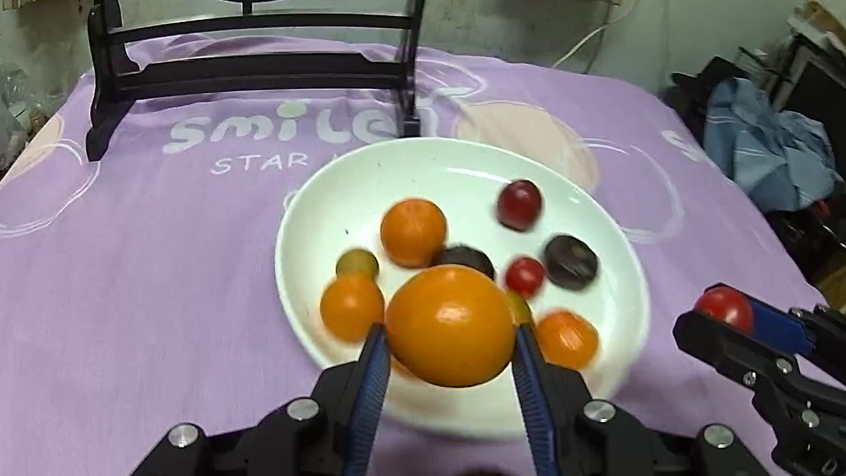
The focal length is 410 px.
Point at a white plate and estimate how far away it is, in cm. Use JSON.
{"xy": [343, 198], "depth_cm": 30.0}
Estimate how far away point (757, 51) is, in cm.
102.9
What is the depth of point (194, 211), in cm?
27.2
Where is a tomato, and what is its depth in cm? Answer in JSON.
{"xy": [726, 306], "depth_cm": 13.5}
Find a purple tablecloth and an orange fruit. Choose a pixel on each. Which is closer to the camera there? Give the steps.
Purple tablecloth: at (117, 272), depth ≈ 21.7 cm
Orange fruit: at (450, 326), depth ≈ 10.1 cm
Comparison: 10.1 < 21.7
Closer: orange fruit
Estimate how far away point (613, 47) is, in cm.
107.8
